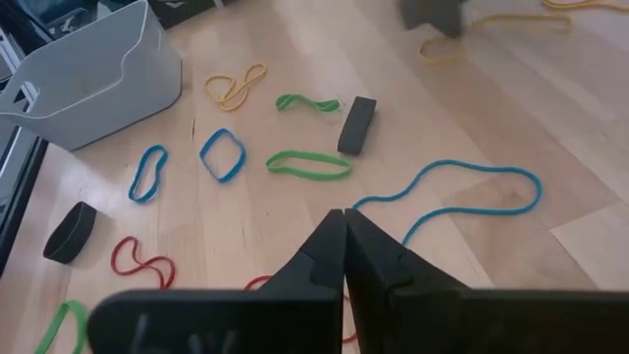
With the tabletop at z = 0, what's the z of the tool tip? 0.119 meters.
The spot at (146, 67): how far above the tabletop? 0.058 meters.
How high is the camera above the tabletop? 0.218 meters.
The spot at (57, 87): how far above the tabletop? 0.039 meters.
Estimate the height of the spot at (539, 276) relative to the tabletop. 0.000 meters.
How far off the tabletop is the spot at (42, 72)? 0.063 meters.
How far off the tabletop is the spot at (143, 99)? 0.028 meters.
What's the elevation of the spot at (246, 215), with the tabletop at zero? 0.000 meters.
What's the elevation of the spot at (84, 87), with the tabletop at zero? 0.017 meters.
